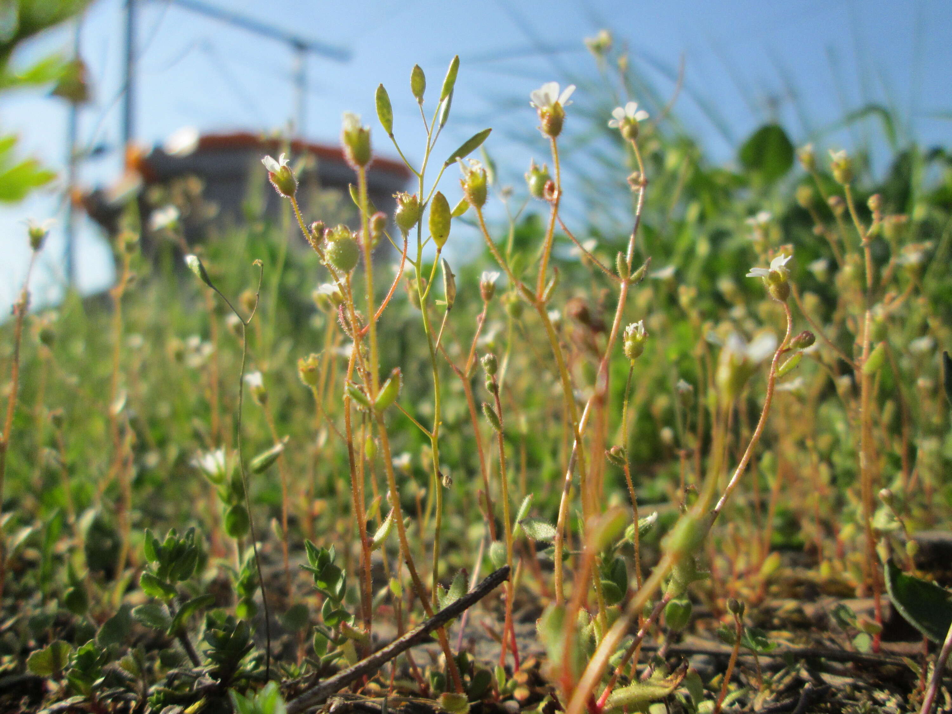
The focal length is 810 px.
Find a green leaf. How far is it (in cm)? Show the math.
Position in the image: (767, 152)
Endpoints: (763, 179), (773, 124)
Span in the image = √((773 − 763)² + (179 − 124)²) = 56 px
True span ≈ 1.8 cm
Depth = focal length × true span ÷ span in the image = 810 × 1.8 ÷ 56 = 26.0 cm
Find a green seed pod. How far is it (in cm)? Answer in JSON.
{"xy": [439, 219], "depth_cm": 10.6}
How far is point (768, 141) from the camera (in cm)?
25.9
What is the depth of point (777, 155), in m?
0.259
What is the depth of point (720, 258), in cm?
24.5
